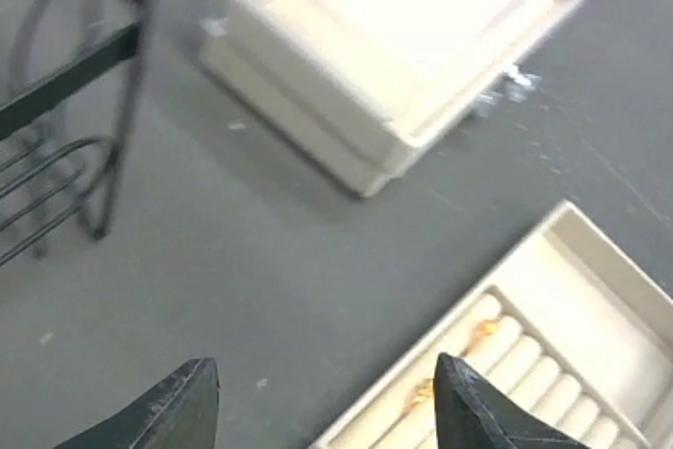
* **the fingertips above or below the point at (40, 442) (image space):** above
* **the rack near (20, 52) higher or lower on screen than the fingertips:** higher
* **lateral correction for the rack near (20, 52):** left
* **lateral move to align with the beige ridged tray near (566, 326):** right 0.145 metres
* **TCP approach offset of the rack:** 0.275 metres
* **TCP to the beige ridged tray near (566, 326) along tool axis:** 0.167 metres
